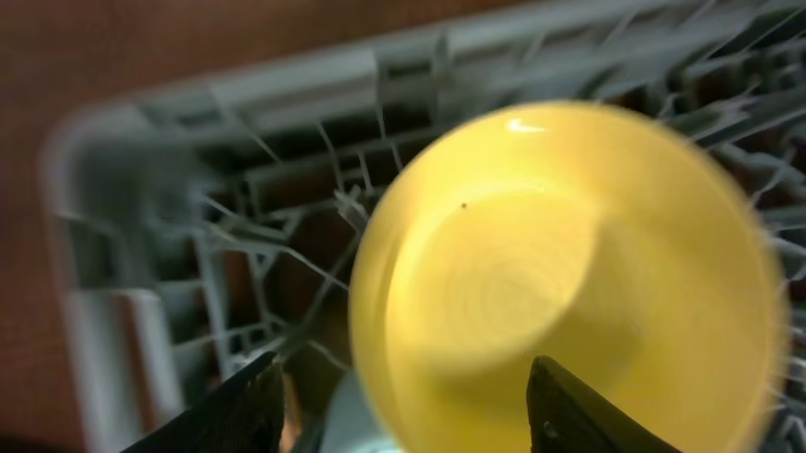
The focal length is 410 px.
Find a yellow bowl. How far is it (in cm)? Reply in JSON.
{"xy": [650, 293], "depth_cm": 14.9}
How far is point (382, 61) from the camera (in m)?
0.165
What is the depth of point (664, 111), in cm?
24.0
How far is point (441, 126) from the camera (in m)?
0.241
